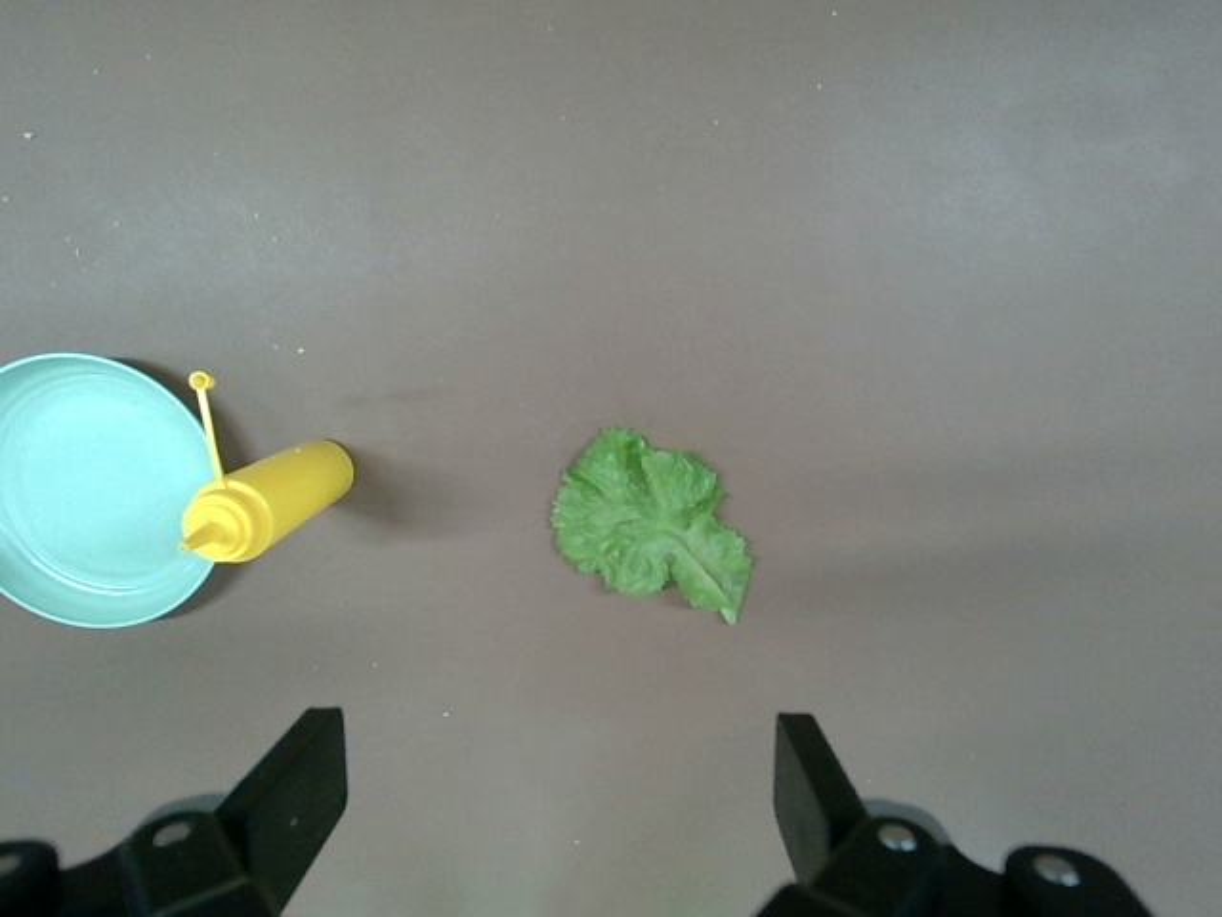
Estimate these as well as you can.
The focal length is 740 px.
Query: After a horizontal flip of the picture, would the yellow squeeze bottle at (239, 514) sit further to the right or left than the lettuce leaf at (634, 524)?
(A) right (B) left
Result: A
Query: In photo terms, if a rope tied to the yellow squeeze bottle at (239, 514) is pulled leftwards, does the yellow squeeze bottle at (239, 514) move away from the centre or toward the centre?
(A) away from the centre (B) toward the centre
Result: A
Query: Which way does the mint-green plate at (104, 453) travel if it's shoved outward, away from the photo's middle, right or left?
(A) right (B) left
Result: B
